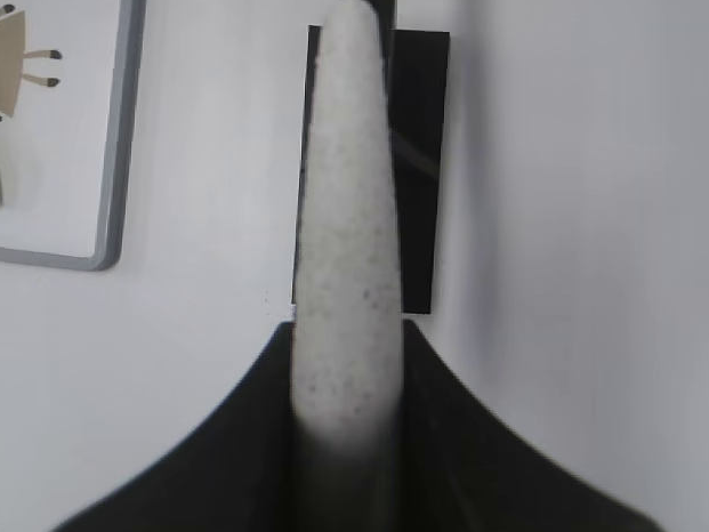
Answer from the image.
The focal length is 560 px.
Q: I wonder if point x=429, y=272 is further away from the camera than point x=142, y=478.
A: Yes
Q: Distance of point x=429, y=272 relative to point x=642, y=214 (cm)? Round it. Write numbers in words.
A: Twelve centimetres
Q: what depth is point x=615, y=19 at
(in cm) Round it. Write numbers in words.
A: Thirty centimetres
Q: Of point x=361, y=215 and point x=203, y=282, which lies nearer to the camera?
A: Point x=361, y=215
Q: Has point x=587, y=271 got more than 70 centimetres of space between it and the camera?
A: No
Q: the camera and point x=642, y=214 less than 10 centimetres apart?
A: No
